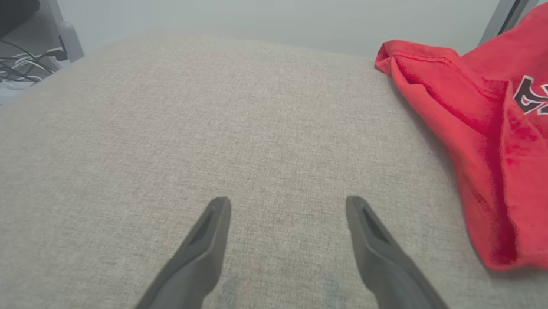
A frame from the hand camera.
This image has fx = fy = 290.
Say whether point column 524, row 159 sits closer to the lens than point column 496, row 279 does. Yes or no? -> no
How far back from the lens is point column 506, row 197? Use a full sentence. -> The z-distance from the camera to point column 506, row 197 is 137 millimetres.
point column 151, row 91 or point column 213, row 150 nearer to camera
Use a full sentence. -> Comparing point column 151, row 91 and point column 213, row 150, the smaller distance from the camera belongs to point column 213, row 150.
